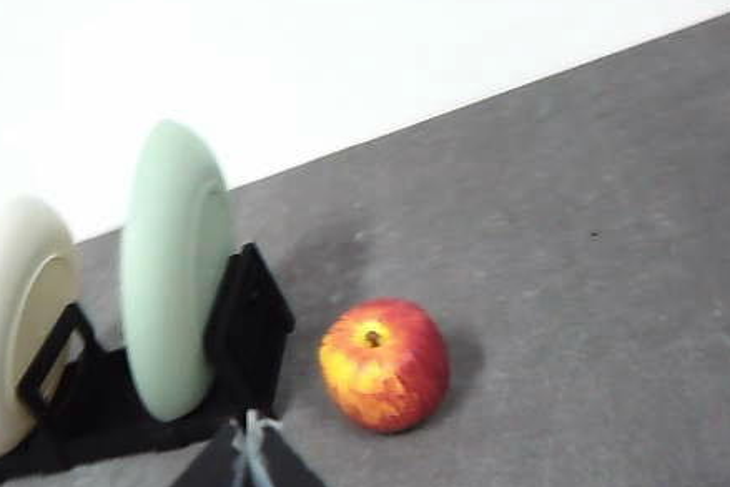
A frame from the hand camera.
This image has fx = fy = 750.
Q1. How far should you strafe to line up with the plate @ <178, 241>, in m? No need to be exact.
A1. left by 0.04 m

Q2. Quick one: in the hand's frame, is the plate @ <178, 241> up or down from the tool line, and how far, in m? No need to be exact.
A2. down by 0.05 m

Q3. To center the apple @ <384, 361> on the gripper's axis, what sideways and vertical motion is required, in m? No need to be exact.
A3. right by 0.07 m; down by 0.11 m

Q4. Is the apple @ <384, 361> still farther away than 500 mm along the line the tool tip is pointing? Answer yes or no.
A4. no

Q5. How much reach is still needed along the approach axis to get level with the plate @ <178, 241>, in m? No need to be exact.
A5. about 0.28 m

